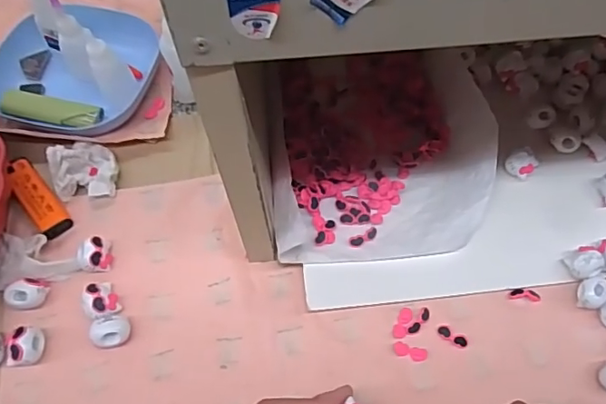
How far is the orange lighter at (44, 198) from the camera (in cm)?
41.8
